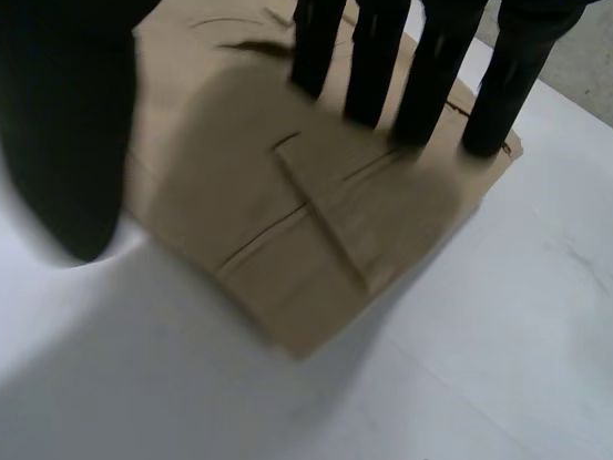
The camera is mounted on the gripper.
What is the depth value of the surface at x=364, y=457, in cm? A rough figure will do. 13 cm
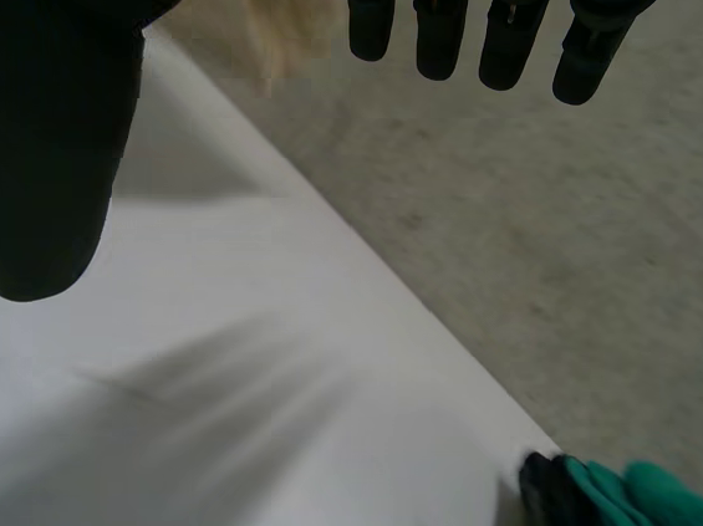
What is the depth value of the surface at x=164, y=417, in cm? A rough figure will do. 24 cm
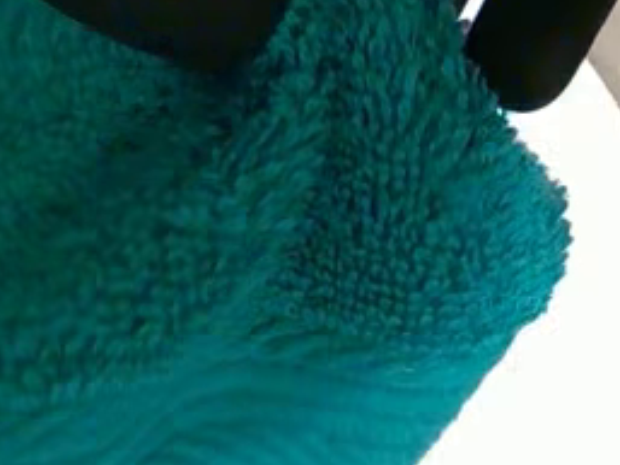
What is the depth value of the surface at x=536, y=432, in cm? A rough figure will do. 37 cm
